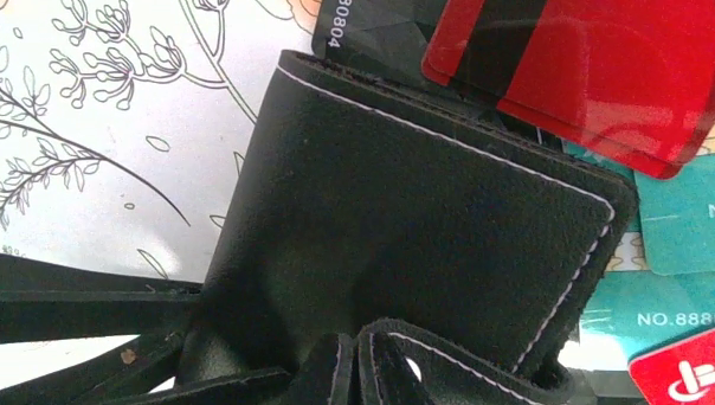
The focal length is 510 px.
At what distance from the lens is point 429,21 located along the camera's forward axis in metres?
0.102

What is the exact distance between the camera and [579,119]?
99 millimetres

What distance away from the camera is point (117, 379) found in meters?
0.117

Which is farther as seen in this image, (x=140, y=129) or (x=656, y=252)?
(x=140, y=129)

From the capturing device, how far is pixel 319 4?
10.9 cm

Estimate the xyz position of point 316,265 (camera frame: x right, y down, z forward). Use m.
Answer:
(-0.008, 0.012, 0.101)

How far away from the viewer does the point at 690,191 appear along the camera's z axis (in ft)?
0.322

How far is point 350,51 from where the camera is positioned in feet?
0.355

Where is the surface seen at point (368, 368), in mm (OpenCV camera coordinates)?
(2, 25, 78)

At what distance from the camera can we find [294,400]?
0.067 metres

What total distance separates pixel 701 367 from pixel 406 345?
0.208 feet

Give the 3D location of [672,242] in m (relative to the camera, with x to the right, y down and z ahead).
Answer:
(0.063, 0.008, 0.101)

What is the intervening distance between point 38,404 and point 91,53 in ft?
0.271

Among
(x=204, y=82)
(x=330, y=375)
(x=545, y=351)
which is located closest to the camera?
(x=330, y=375)

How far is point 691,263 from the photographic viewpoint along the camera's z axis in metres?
0.101

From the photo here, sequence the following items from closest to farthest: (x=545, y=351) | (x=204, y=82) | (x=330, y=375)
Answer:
(x=330, y=375), (x=545, y=351), (x=204, y=82)

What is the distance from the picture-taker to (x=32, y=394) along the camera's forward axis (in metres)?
0.113

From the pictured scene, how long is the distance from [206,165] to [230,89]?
20 mm

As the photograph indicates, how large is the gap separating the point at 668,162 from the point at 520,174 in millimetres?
34

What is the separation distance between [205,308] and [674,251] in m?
0.099

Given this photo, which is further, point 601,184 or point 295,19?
point 295,19

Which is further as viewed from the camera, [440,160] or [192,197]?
[192,197]

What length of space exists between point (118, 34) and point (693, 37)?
124 mm
